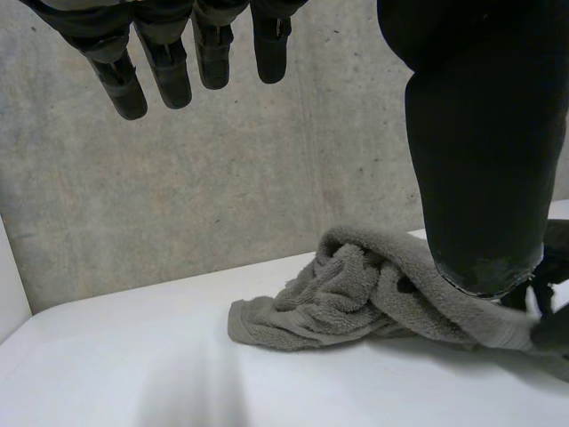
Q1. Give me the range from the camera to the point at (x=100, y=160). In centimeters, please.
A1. 62.0

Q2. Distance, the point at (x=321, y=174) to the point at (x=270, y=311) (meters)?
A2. 0.370

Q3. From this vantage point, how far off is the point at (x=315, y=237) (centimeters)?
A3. 73.4

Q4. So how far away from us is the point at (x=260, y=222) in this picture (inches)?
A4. 27.7

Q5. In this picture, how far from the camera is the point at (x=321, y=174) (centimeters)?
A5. 71.5

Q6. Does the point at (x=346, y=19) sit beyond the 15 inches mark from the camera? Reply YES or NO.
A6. YES

